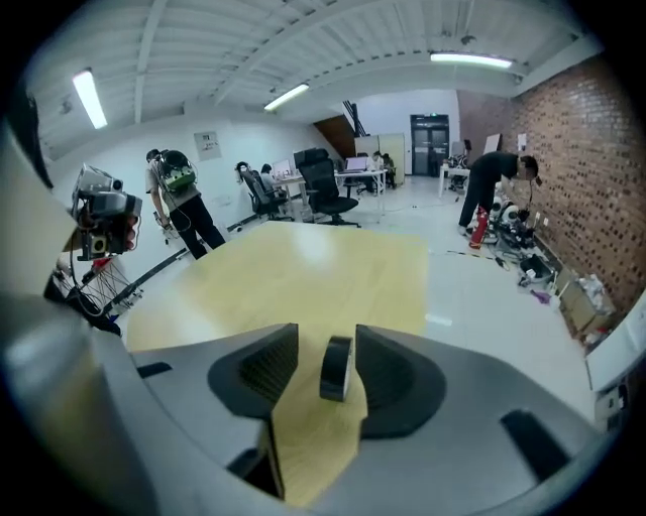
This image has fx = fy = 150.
Question: checking depth order, pixel <367, 194> or pixel <417, 286> nearer the camera?
Answer: pixel <417, 286>

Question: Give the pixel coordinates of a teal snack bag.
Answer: No teal snack bag in view.

Question: Pixel <448, 148> — depth in feet?
Answer: 15.6

